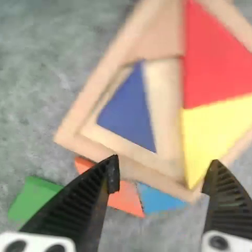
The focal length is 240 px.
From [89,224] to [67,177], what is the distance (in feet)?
0.314

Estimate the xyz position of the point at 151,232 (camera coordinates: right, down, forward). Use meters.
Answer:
(0.022, 0.095, 0.212)

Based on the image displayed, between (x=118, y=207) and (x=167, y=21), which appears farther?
(x=118, y=207)

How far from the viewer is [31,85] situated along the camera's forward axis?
14.3 cm

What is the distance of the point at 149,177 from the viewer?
6.96 inches

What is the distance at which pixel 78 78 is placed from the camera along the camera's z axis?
145mm

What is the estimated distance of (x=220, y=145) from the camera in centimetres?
17.1

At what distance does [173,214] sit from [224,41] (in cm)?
14.6

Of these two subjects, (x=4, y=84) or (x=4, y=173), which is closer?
(x=4, y=84)

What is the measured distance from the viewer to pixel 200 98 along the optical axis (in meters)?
0.150

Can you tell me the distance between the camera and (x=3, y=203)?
0.177 meters

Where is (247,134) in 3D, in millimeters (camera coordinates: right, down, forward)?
(89, 6, 170)

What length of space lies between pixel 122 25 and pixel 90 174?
8.4 centimetres

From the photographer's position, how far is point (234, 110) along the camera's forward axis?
0.518ft

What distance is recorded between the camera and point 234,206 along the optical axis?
0.291 ft

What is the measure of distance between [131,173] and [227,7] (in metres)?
0.121

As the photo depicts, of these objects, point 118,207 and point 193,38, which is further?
point 118,207
